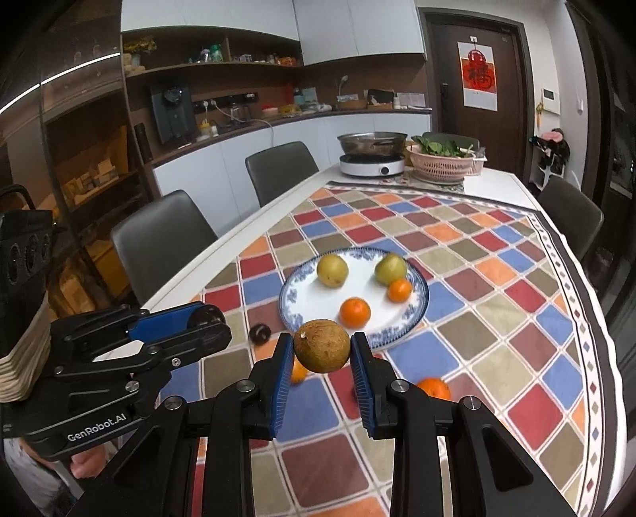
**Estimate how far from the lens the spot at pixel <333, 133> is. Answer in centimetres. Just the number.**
184.8

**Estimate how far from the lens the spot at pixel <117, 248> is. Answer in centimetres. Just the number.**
63.1

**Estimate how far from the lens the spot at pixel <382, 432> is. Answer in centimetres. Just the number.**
6.6

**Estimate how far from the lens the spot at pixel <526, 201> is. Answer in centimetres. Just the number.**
57.9

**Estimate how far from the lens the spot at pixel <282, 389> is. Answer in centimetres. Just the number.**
8.5

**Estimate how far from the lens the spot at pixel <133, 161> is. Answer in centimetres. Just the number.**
75.7

